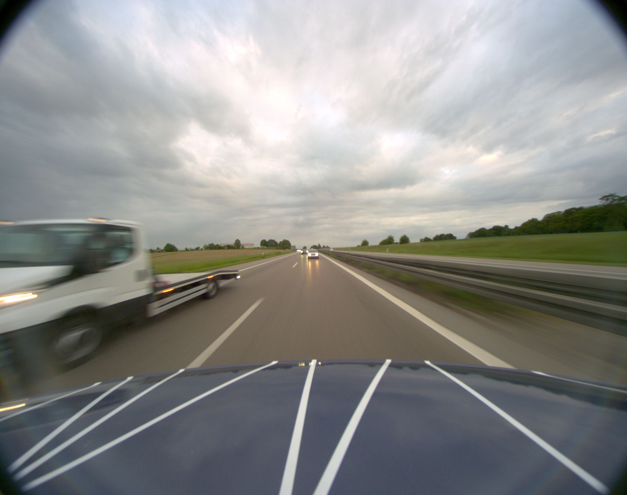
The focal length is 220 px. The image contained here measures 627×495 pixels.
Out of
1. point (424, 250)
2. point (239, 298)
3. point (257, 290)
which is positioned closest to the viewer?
point (239, 298)

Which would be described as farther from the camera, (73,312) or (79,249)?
(79,249)

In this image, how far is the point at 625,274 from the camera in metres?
11.2

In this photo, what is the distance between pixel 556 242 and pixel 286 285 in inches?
1216

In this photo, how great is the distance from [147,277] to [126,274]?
0.46 metres

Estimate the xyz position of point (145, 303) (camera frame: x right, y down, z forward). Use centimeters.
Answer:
(-328, 104, 427)

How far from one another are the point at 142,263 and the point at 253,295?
4162 millimetres

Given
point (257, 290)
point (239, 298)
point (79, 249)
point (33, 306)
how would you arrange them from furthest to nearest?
point (257, 290)
point (239, 298)
point (79, 249)
point (33, 306)

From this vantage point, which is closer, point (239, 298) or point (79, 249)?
point (79, 249)

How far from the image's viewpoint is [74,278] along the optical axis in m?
3.11

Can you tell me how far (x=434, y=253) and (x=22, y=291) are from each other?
42452 millimetres

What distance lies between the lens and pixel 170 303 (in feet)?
16.6

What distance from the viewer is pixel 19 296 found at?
2660 millimetres

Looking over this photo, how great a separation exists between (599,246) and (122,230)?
104 feet

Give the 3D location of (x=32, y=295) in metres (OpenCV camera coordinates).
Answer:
(-3.48, 0.56, 2.72)

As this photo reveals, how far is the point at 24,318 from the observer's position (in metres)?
2.69

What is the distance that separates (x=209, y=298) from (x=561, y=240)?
112 ft

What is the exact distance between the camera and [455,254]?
105 feet

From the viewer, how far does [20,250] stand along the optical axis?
12.7 feet

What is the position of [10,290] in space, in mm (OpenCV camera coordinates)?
(-3788, 509, 2740)

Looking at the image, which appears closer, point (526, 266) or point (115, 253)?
point (115, 253)

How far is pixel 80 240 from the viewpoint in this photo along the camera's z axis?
3.69 metres

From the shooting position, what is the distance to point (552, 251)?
2060 cm
